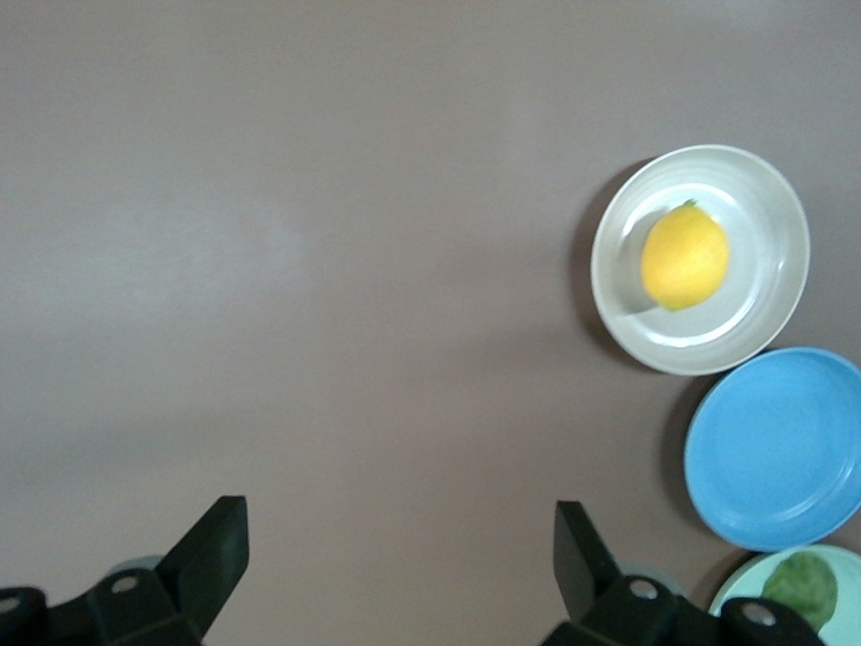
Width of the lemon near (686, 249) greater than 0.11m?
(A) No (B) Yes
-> (A)
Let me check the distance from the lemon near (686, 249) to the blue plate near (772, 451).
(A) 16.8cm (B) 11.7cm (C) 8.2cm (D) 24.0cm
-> (D)
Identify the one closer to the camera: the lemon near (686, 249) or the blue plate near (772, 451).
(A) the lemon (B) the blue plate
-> (A)
